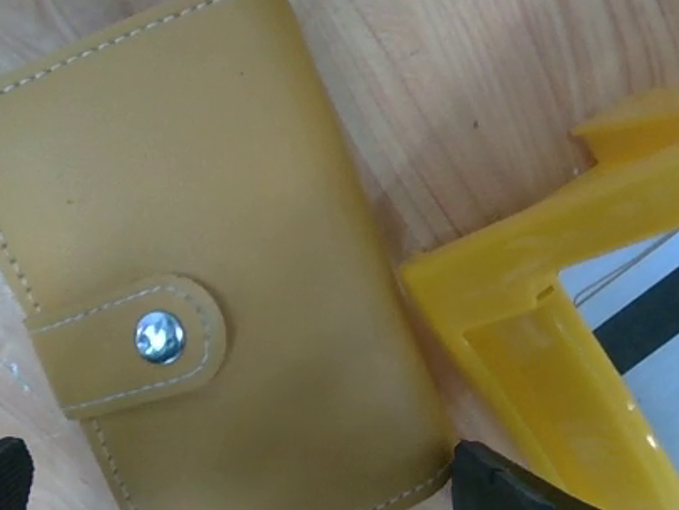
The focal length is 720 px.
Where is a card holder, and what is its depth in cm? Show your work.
Position in the image: (148, 161)
Edges: (41, 362), (371, 219)
Size in the image = √((371 − 41)² + (362 − 219)²) = 360 px
Real size ≈ 6.6 cm
Distance from the camera = focal length × real size / size in the image = 720 × 6.6 / 360 = 13.2 cm
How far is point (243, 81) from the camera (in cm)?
12.3
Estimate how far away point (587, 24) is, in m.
0.154
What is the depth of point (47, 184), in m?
0.125
